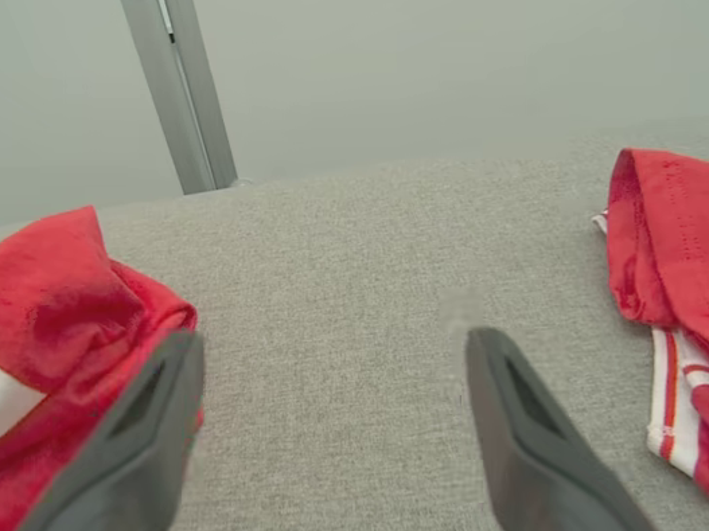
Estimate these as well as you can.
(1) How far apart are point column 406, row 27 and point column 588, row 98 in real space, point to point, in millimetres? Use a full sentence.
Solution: The real-world distance between point column 406, row 27 and point column 588, row 98 is approximately 224 millimetres.
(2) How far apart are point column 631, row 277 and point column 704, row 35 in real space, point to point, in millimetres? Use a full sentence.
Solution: The real-world distance between point column 631, row 277 and point column 704, row 35 is approximately 578 millimetres.
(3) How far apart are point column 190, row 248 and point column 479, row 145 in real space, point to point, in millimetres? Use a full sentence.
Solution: The real-world distance between point column 190, row 248 and point column 479, row 145 is approximately 494 millimetres.
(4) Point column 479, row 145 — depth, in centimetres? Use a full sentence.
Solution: The camera sees point column 479, row 145 at a depth of 80.4 centimetres.
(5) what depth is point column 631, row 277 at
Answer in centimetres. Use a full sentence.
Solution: From the lens, point column 631, row 277 is about 29.7 centimetres away.
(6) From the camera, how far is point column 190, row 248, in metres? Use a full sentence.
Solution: Seen from the camera, point column 190, row 248 lies at a depth of 0.394 metres.
